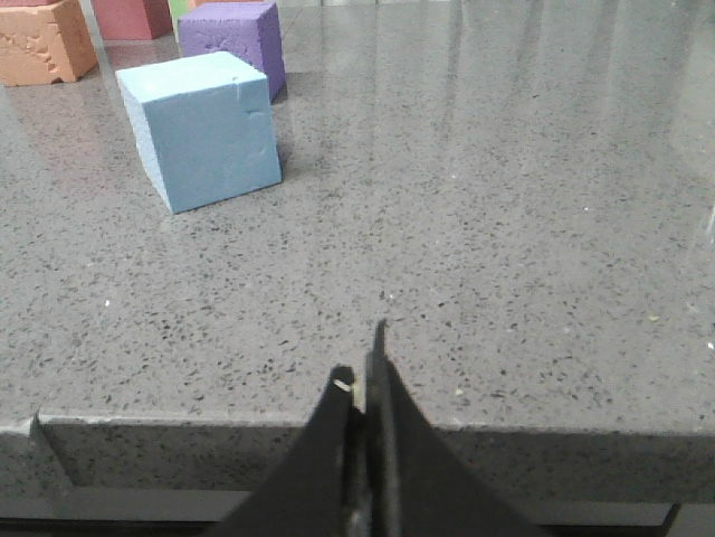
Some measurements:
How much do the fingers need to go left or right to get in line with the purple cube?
Left by 82 mm
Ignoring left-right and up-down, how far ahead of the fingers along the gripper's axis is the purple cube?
313 mm
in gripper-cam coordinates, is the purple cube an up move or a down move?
Up
